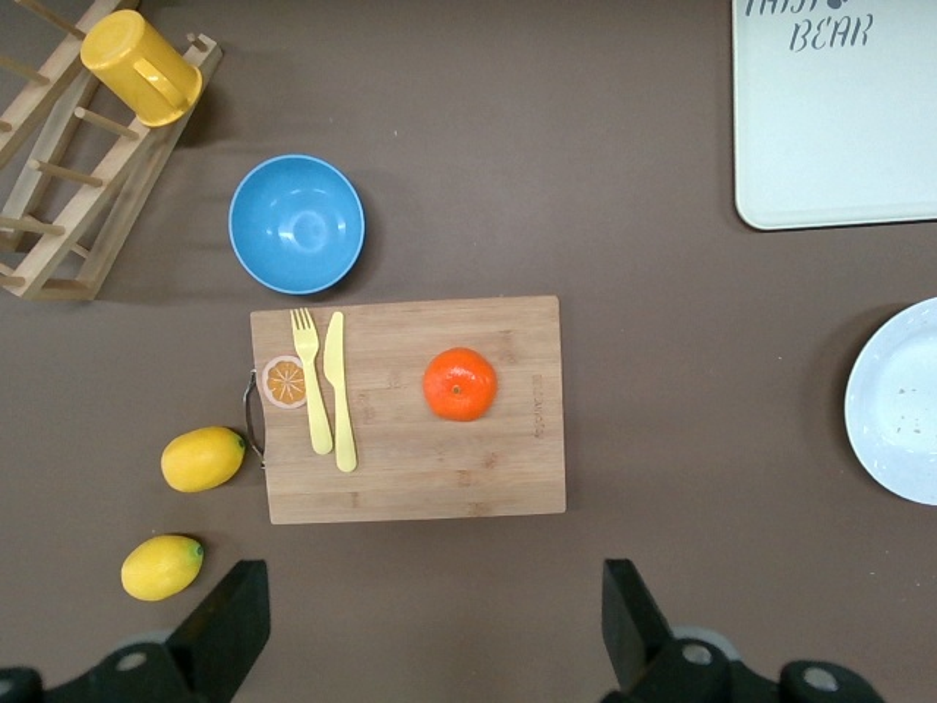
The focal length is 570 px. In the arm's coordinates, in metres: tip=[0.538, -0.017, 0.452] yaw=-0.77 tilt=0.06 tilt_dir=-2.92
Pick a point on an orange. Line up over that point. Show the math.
Orange: at (460, 380)
Spot straight below the gripper: (476, 364)
Gap right in the picture ≈ -0.016 m
Gap up in the picture ≈ -0.014 m
Picture right, in the arm's axes = (cos(yaw), sin(yaw)) = (cos(-0.77), sin(-0.77)) = (0.718, -0.696)
Picture up, in the arm's axes = (-sin(yaw), cos(yaw)) = (0.696, 0.718)
Move = gap right × picture right + gap up × picture up = -0.016 × (0.718, -0.696) + (-0.014) × (0.696, 0.718) = (-0.021, 0.001) m
Goal = tip + move = (0.538, -0.017) + (-0.021, 0.001) = (0.517, -0.016) m
Distance to move = √((-0.021)² + 0.001²) = 0.021 m
Lined up before moving (within 0.02 m)? 0.021 ≥ 0.02, so no
